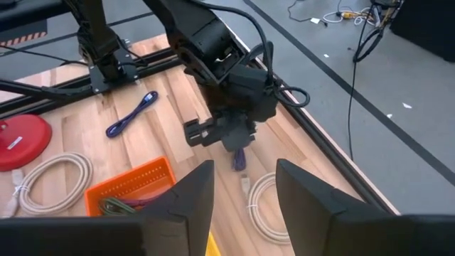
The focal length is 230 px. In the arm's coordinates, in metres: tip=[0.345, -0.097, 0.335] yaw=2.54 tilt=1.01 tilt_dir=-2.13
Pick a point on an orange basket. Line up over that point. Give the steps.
Orange basket: pixel (146, 181)
Going straight down, the gripper lands: below the picture
Error right in the picture ≈ -0.189 m
Error up in the picture ≈ 0.142 m
Picture right, in the arm's axes = (cos(yaw), sin(yaw)) = (cos(2.54), sin(2.54)) = (-0.824, 0.566)
Picture up, in the arm's axes = (-sin(yaw), cos(yaw)) = (-0.566, -0.824)
Move = error right × picture right + error up × picture up = -0.189 × (-0.824, 0.566) + 0.142 × (-0.566, -0.824) = (0.075, -0.224) m
New position = tip + move = (0.345, -0.097) + (0.075, -0.224) = (0.420, -0.321) m
Length of the move = √(0.075² + (-0.224)²) = 0.236 m
Lined up to begin with (within 0.02 m)? 0.236 ≥ 0.02, so no
